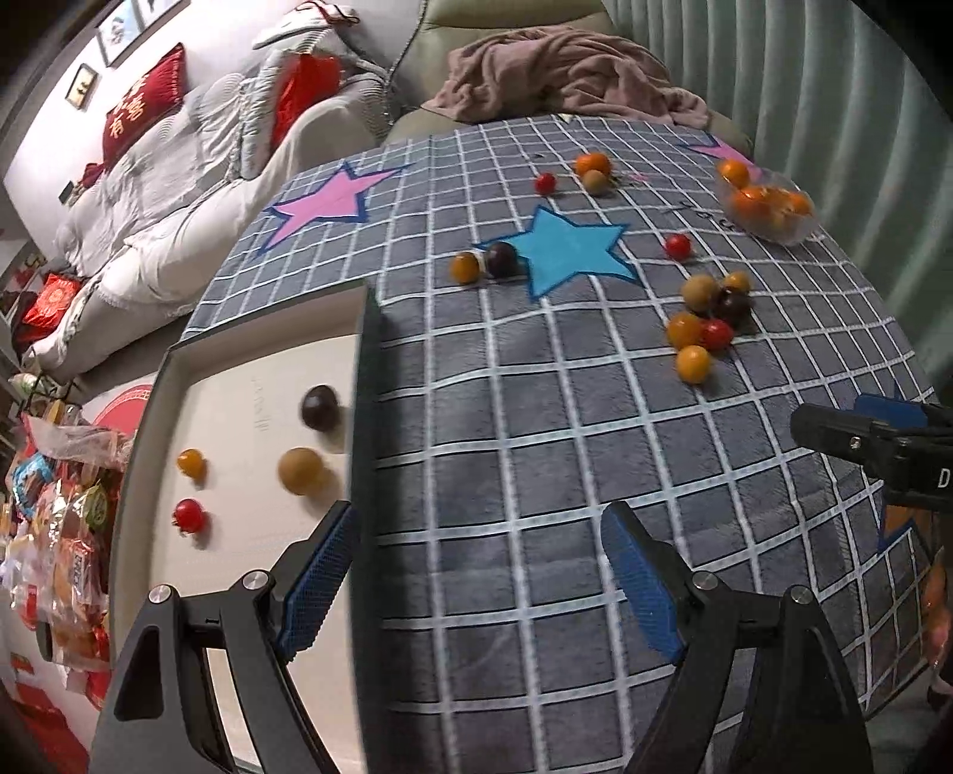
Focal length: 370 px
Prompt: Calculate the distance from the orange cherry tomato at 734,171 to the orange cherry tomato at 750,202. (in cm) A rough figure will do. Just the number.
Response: 5

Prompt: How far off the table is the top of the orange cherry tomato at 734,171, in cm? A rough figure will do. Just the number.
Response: 5

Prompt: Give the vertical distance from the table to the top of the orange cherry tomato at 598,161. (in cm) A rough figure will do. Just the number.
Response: 3

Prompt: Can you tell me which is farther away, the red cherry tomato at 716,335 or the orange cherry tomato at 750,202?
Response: orange cherry tomato

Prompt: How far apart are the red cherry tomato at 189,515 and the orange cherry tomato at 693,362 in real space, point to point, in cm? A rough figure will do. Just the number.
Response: 32

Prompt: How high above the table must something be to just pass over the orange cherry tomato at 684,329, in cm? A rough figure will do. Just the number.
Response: 2

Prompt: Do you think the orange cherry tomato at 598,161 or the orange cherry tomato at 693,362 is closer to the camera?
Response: orange cherry tomato at 693,362

